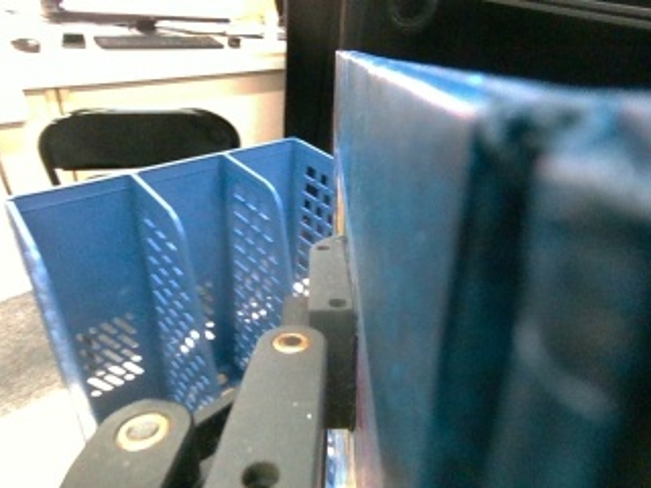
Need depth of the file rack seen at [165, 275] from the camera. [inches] 13.4 in.
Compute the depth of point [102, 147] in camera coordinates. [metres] 1.012 m from the camera.
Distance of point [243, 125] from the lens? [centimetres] The camera is 186.8 cm from point [243, 125].
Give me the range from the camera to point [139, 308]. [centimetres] Looks like 39.1 cm.
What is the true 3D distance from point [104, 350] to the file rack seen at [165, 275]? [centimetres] Straight line: 11.2 cm.
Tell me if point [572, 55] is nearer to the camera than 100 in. Yep.
